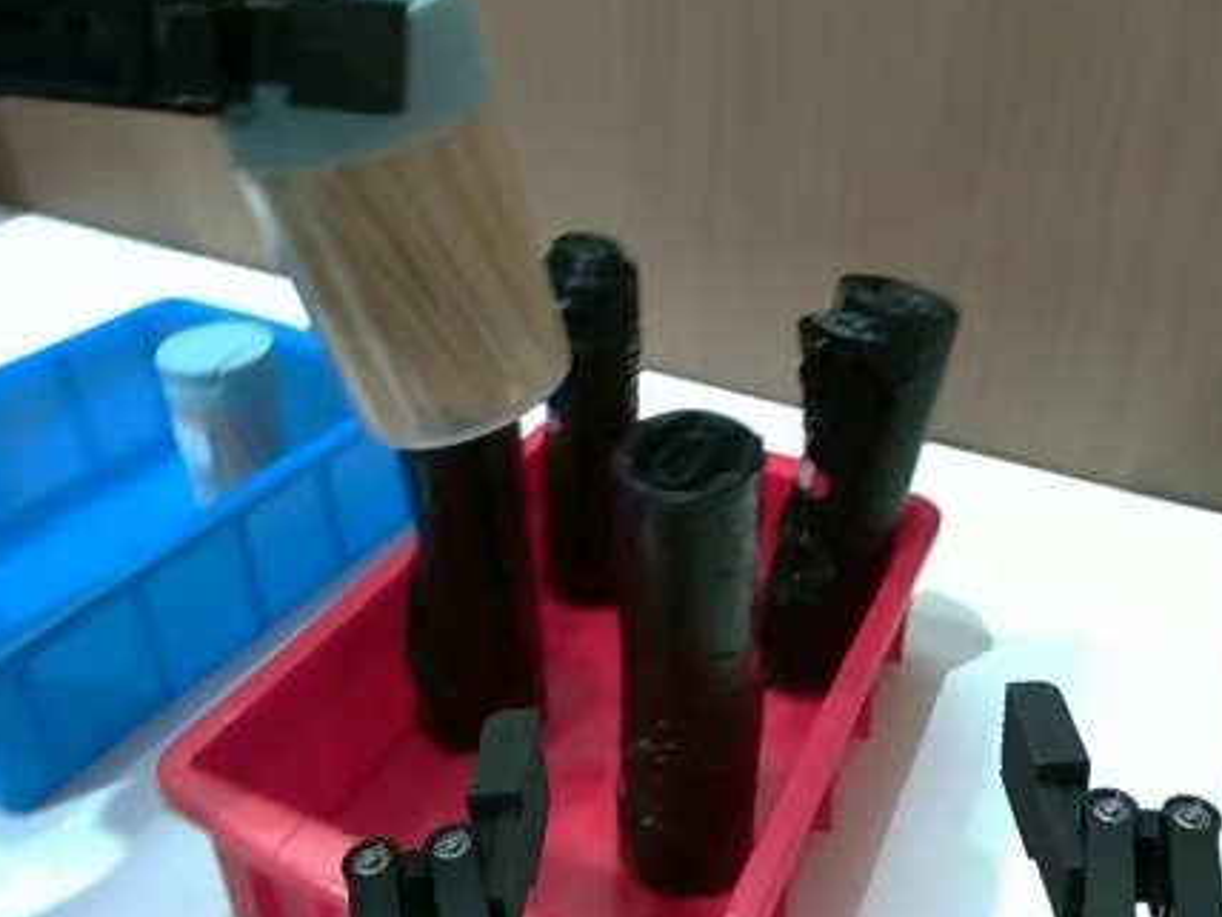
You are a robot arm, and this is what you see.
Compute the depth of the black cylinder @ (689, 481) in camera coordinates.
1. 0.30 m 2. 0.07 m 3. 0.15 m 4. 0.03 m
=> 1. 0.30 m
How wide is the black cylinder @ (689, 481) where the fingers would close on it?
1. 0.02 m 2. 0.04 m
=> 2. 0.04 m
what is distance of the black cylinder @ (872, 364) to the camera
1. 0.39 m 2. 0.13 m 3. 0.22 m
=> 1. 0.39 m
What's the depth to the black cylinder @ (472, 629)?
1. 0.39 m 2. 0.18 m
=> 1. 0.39 m
